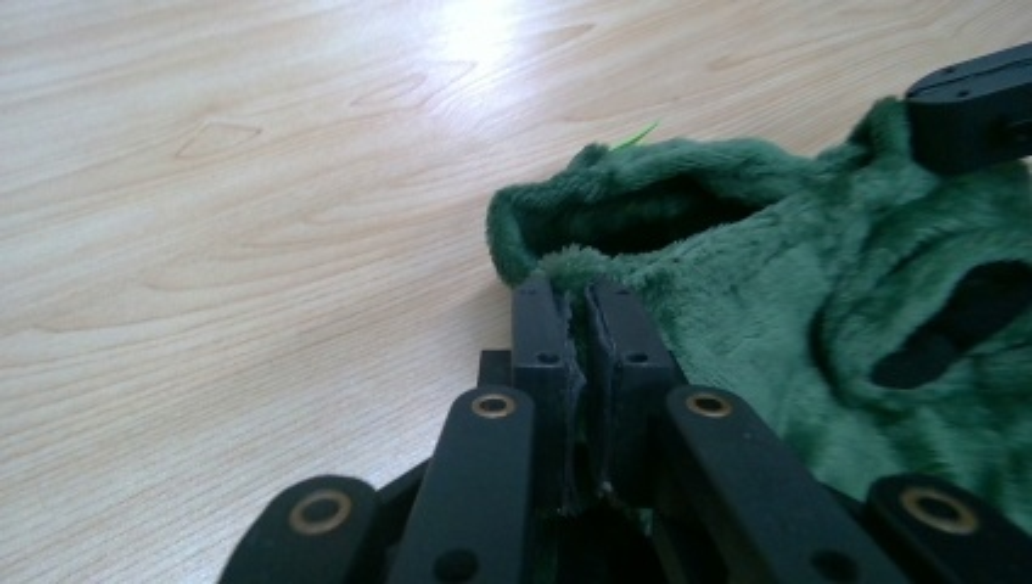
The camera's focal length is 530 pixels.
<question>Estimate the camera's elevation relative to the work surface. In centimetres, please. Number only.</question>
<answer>15.9</answer>
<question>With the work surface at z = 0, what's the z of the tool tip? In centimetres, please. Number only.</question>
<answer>6.3</answer>
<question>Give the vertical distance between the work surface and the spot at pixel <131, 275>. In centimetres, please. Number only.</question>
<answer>0.0</answer>
